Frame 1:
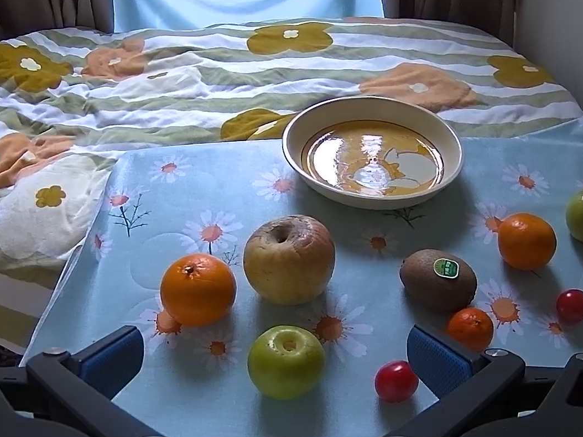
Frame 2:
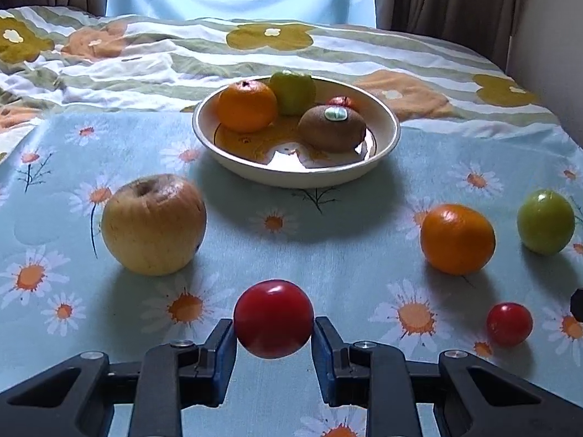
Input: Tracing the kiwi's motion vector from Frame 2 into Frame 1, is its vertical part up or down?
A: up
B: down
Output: B
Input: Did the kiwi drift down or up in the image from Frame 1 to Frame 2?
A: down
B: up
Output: B
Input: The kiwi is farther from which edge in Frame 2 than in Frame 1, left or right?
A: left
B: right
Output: B
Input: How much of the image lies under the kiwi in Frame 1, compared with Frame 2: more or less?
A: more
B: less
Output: B
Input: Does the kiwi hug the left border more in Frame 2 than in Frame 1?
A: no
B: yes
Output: B
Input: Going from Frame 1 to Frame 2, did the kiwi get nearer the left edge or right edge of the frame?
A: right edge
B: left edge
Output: B
